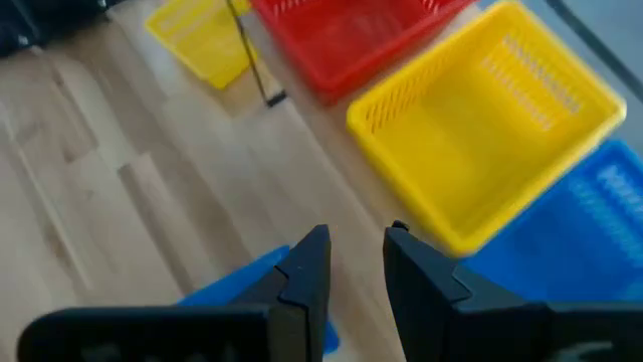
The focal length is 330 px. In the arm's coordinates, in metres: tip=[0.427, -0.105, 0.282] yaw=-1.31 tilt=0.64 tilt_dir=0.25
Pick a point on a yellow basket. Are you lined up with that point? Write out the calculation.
Yellow basket: at (482, 121)
Spot straight below the gripper: (333, 266)
Error right in the picture ≈ 0.118 m
Error up in the picture ≈ 0.108 m
Picture right, in the arm's axes = (cos(yaw), sin(yaw)) = (cos(-1.31), sin(-1.31)) = (0.258, -0.966)
Picture up, in the arm's axes = (-sin(yaw), cos(yaw)) = (0.966, 0.258)
Move = error right × picture right + error up × picture up = 0.118 × (0.258, -0.966) + 0.108 × (0.966, 0.258) = (0.135, -0.086) m
Goal = tip + move = (0.427, -0.105) + (0.135, -0.086) = (0.562, -0.191) m
Distance to move = √(0.135² + (-0.086)²) = 0.160 m
Lined up (within 0.02 m)? 0.160 ≥ 0.02, so no
